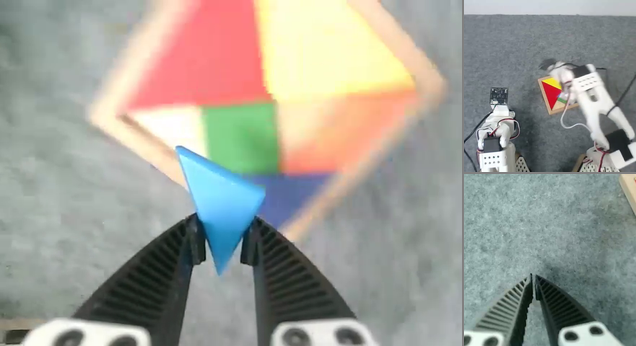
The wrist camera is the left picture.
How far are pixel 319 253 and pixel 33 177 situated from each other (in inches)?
6.46

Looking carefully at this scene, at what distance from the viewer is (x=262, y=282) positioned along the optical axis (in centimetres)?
9.4

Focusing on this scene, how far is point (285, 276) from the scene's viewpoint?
3.74 inches

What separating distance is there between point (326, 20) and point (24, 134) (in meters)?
0.153

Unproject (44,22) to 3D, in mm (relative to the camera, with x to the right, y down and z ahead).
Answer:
(-80, -65, 145)

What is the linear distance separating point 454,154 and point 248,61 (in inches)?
4.87

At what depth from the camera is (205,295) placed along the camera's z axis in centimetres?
20.4

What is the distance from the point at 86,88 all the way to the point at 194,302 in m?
0.139

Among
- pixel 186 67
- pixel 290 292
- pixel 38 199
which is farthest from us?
pixel 38 199

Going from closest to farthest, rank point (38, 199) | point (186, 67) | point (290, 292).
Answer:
point (290, 292) → point (186, 67) → point (38, 199)

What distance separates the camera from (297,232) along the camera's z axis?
0.626 feet

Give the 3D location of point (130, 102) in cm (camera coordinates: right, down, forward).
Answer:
(-4.4, -3.1, 15.2)

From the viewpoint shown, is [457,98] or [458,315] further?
[458,315]

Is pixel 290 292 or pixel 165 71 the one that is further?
pixel 165 71

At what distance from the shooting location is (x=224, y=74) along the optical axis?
14.9cm

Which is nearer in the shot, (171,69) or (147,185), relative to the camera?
(171,69)

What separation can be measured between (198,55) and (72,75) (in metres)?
0.060

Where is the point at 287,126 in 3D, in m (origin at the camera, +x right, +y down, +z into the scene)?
(0.029, -0.021, 0.161)

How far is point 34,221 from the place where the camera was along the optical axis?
179 millimetres

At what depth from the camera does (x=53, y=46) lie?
5.84 inches

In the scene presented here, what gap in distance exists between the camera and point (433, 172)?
0.181 m

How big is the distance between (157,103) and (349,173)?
0.103 metres

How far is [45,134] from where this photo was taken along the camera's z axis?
162 millimetres
